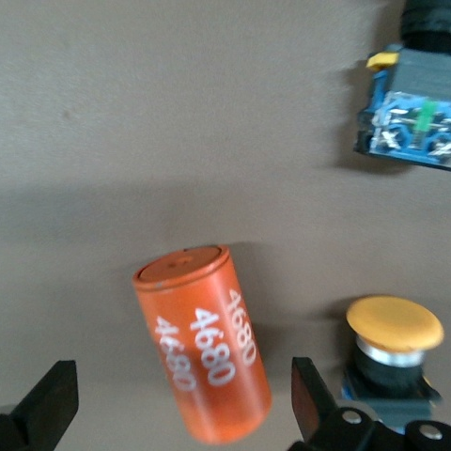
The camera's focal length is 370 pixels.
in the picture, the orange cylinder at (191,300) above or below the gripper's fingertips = above
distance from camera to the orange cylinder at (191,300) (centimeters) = 15
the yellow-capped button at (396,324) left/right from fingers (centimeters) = right by 9
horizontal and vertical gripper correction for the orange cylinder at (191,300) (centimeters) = right by 0 and up by 3
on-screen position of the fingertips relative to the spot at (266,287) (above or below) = below
